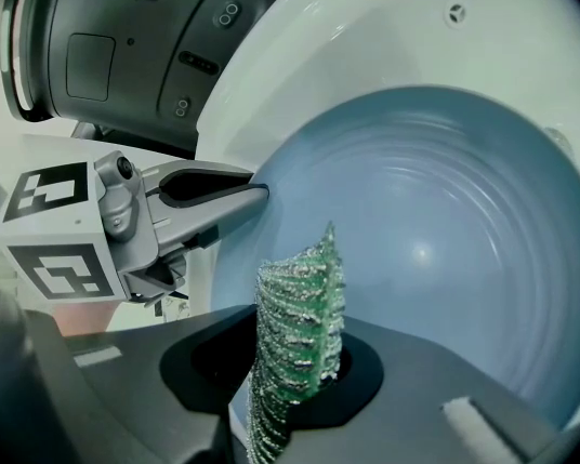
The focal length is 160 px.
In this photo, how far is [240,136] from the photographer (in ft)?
0.565

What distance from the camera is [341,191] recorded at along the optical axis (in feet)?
0.371

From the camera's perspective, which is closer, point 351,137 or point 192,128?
point 351,137

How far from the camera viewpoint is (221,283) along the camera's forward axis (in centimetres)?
16.6

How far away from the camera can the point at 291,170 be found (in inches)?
5.39

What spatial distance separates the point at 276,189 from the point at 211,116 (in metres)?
0.190

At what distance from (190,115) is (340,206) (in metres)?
0.435

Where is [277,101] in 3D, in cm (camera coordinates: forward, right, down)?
(13.1, -1.0, -12.5)

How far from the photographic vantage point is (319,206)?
4.94 inches

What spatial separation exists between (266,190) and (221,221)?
0.052 meters

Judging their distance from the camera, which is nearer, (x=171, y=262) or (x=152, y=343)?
(x=152, y=343)

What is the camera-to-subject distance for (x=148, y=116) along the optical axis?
26.8 cm

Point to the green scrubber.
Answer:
(299, 303)

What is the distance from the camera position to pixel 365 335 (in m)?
0.065

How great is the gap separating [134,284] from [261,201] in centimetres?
11.4

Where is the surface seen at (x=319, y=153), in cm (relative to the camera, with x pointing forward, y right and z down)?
(11.9, 2.4, -6.1)

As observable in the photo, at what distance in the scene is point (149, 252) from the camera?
2.93 inches

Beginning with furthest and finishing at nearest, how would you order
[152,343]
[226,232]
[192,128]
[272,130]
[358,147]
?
[192,128]
[272,130]
[226,232]
[358,147]
[152,343]
